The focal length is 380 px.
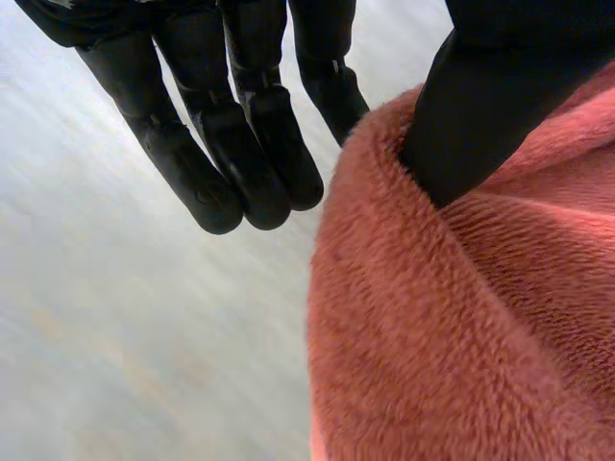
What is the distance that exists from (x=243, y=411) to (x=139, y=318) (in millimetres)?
188

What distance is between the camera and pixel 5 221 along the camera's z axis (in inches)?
21.14

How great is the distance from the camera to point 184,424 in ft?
1.567

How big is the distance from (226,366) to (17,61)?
0.604m

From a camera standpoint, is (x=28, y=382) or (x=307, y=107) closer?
(x=28, y=382)

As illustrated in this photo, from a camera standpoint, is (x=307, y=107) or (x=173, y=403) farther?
(x=307, y=107)

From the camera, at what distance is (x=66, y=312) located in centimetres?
50.7

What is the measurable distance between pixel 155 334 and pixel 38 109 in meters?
0.411

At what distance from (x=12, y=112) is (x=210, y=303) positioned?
1.453 feet

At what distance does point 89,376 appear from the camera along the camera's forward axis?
48.5 cm

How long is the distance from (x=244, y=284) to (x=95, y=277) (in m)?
0.207

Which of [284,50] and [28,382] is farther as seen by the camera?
[284,50]

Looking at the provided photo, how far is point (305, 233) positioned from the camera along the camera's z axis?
0.568m

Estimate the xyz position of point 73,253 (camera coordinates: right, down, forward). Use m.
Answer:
(-0.333, 0.028, 0.532)

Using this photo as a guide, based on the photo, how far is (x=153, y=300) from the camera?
52.0cm

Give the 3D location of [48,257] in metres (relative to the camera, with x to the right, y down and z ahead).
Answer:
(-0.366, 0.034, 0.526)

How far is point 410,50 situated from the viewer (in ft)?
2.266

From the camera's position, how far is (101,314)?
510 mm

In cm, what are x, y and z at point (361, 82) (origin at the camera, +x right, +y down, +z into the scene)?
(9.4, -26.7, 66.1)

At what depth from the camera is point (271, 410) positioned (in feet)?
1.609

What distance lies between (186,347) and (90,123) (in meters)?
0.383
